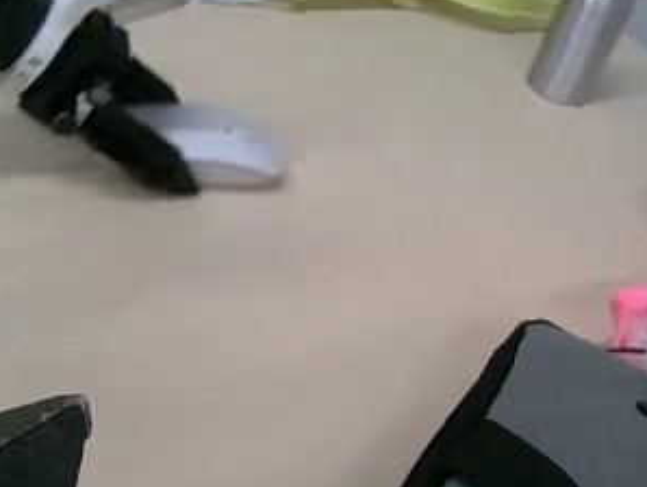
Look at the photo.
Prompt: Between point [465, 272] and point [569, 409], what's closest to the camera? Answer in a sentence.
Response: Checking point [465, 272] against point [569, 409], the one with less depth is point [569, 409].

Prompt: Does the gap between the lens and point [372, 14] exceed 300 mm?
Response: Yep

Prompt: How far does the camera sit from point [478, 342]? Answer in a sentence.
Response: The range from the camera to point [478, 342] is 429 mm.

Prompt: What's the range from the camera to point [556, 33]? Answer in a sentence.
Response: Point [556, 33] lies at roughly 691 mm from the camera.

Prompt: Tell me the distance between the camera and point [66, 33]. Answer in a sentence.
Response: The photo places point [66, 33] at a depth of 423 mm.

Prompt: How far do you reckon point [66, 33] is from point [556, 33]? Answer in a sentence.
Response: A straight line from point [66, 33] to point [556, 33] would be 411 mm long.

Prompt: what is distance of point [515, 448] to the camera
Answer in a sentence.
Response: The camera's distance to point [515, 448] comes out to 312 mm.

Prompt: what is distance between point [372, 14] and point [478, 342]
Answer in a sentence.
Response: As the crow flies, point [372, 14] to point [478, 342] is 407 mm.

